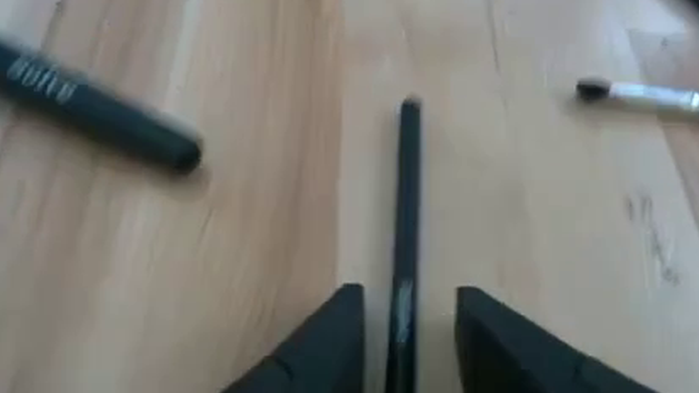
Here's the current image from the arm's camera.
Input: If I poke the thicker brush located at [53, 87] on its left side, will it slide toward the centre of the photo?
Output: Yes
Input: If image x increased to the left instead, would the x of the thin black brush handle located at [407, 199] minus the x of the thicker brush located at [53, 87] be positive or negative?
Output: Negative
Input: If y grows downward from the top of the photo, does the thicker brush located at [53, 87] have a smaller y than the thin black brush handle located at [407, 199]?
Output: Yes
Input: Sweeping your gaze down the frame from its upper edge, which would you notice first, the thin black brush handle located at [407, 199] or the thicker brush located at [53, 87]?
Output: The thicker brush
